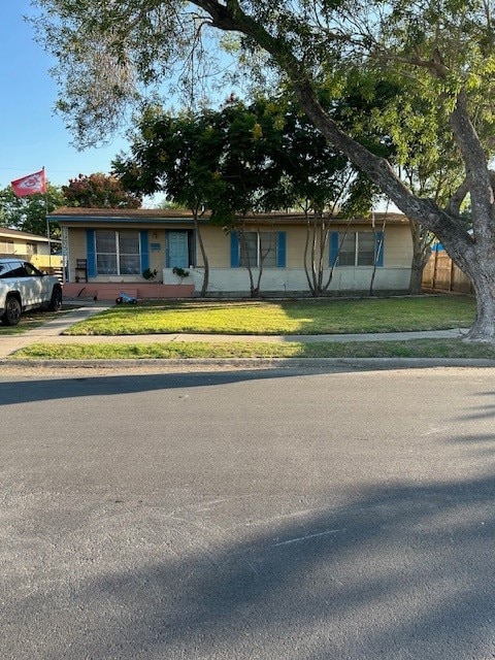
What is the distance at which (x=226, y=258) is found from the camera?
20969 mm

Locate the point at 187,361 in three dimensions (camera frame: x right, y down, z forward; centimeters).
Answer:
(-106, 55, 867)

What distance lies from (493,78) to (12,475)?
10.8 metres

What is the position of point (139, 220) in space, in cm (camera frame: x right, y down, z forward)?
(-427, -436, 1966)

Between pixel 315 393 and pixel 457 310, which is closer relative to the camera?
pixel 315 393

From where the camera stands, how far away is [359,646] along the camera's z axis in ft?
7.48

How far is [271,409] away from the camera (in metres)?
5.89

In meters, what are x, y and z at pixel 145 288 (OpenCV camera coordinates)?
(-4.04, -1.66, 19.73)

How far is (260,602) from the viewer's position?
2.57 meters

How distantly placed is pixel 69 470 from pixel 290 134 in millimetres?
14422

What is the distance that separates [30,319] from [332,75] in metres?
10.3

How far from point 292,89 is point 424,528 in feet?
30.7

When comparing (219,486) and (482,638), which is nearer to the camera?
(482,638)

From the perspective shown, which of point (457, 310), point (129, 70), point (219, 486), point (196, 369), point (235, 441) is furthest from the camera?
point (457, 310)

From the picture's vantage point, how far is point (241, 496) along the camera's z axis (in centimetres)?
370

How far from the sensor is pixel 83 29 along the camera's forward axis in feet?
31.4

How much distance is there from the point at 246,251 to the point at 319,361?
1218 centimetres

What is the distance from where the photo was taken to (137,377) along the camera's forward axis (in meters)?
7.76

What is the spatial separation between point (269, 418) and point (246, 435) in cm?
64

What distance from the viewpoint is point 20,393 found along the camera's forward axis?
6.81 m

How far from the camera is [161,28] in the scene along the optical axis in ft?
33.8

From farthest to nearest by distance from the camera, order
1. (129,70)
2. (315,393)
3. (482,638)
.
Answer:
(129,70) → (315,393) → (482,638)
